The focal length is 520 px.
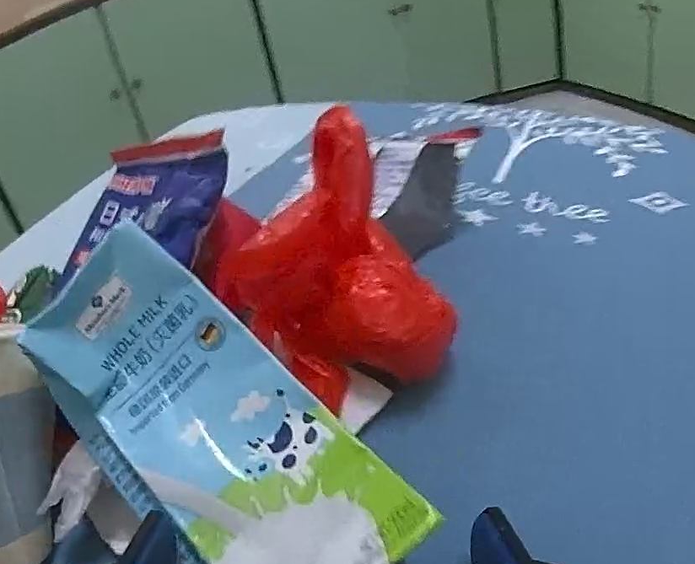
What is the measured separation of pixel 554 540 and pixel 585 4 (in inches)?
93.03

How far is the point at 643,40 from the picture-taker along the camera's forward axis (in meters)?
1.693

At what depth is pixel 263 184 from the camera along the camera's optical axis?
0.348 meters

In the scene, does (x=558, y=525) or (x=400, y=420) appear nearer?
(x=558, y=525)

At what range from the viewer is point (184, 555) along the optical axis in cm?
10.5

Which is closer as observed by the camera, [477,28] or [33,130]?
[33,130]

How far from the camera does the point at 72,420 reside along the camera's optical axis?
12.0 cm

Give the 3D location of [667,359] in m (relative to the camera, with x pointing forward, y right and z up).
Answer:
(0.167, 0.121, -0.023)

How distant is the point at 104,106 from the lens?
50.96 inches

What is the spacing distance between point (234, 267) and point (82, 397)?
0.057 meters

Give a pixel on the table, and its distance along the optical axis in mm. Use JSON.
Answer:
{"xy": [618, 355], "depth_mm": 173}

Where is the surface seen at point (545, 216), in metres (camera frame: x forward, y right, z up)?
(0.257, 0.102, 0.037)

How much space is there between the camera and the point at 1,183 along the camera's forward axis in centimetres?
121.1

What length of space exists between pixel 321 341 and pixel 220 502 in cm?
6.6

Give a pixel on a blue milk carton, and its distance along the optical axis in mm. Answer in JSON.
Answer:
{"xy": [230, 448], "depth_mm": 113}

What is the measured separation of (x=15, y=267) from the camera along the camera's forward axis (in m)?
0.345

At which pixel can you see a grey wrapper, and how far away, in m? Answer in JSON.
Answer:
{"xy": [424, 195], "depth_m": 0.232}

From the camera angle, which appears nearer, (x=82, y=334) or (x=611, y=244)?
(x=82, y=334)

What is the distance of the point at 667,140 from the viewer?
12.92 inches

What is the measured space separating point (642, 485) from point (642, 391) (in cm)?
3.9
